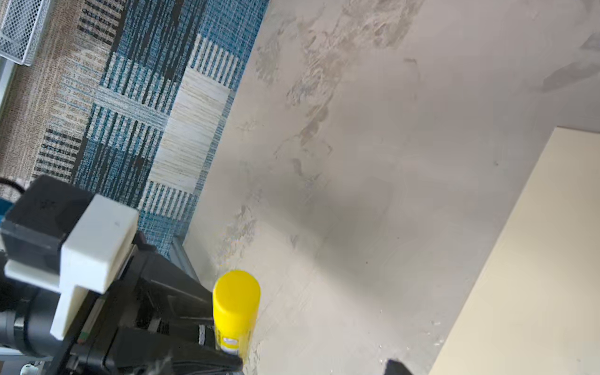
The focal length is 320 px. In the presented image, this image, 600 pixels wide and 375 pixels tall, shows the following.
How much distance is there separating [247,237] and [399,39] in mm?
315

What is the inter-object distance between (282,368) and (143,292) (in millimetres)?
203

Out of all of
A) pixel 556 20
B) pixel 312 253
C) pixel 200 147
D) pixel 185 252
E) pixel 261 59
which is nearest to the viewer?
pixel 556 20

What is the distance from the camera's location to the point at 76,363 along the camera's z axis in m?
0.163

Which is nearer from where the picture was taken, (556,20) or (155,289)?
(155,289)

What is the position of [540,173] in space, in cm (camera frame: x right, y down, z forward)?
(15.2, -0.8, 21.4)

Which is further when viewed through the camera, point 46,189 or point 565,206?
point 565,206

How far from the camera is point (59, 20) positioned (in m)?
0.558

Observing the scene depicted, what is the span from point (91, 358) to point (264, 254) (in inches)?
10.88

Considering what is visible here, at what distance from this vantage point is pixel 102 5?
587mm

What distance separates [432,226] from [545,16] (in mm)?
157

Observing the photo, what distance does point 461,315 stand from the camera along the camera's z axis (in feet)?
0.735

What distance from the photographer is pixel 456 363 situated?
0.715 feet

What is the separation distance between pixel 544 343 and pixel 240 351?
0.176 meters

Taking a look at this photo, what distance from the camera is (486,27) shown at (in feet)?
0.893

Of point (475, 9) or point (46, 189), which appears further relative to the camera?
point (475, 9)

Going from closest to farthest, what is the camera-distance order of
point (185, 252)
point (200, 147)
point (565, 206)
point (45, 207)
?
point (45, 207) → point (565, 206) → point (185, 252) → point (200, 147)

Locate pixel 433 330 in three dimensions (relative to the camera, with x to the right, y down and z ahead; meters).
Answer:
(0.096, 0.098, 0.235)

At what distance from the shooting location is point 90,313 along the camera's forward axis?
0.177m

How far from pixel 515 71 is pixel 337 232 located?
0.192 meters

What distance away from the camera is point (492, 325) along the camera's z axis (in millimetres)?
209

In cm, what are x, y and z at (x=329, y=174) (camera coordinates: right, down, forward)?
(3.3, -1.3, 37.2)

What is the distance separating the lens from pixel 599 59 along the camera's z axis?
20.8cm
